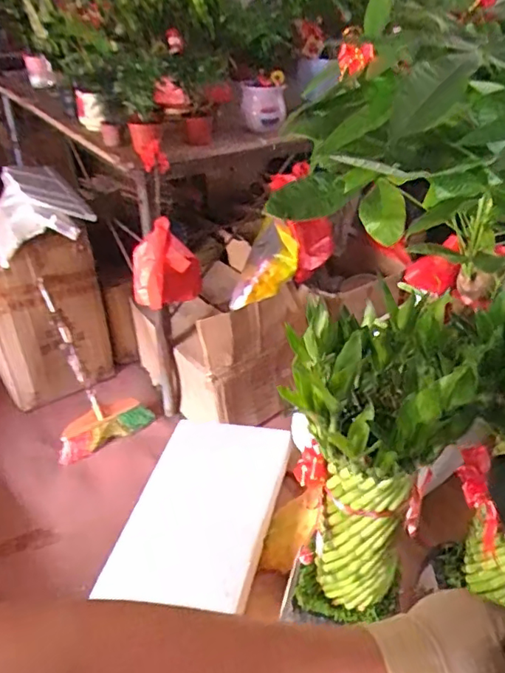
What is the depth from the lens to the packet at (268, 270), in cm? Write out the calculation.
Opposite edges: (275, 218), (238, 310)
Real size across the view ~ 33.4 cm
Size in pixels = sqrt((275 - 238)**2 + (310 - 218)**2) = 99 px
Focal length ~ 560 px
Distance = focal length * real size / size in pixels = 560 * 33.4 / 99 = 188.9 cm
